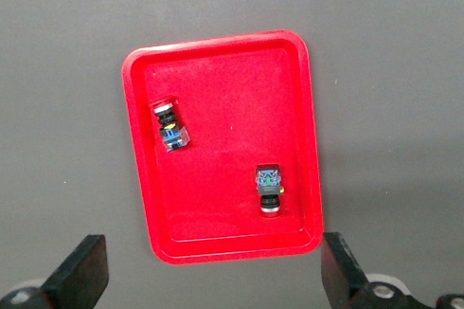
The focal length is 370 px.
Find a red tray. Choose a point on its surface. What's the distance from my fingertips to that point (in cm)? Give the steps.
Where the fingertips would meet: pixel (215, 257), depth ≈ 16.4 cm
Red tray: pixel (239, 90), depth ≈ 54.7 cm
Ahead = object depth - fingertip depth = 54.7 - 16.4 = 38.3 cm
Right of the fingertips ≈ 1.1 cm
Down from the fingertips ≈ -10.4 cm
Distance = sqrt(ahead^2 + right^2 + down^2) = sqrt(38.3^2 + 1.1^2 + (-10.4)^2) = 39.7 cm
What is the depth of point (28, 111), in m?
0.570
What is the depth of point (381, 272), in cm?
58.3
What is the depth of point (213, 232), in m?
0.585
